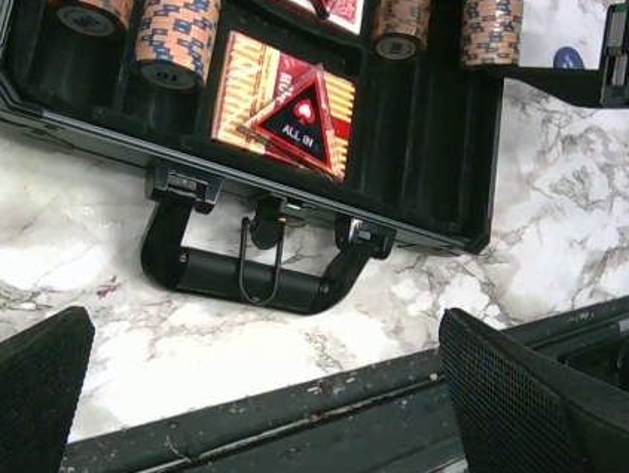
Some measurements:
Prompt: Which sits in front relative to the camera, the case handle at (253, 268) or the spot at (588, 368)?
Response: Going with the case handle at (253, 268).

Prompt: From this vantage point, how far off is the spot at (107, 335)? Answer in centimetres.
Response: Depth: 30.5 cm.

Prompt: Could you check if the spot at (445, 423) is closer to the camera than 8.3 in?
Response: no

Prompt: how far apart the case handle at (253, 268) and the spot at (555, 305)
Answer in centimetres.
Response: About 32.4 cm.

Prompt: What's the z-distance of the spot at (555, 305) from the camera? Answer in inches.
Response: About 21.0 in from the camera.

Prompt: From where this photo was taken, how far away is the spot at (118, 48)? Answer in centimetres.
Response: The camera is 29.6 cm from the spot at (118, 48).

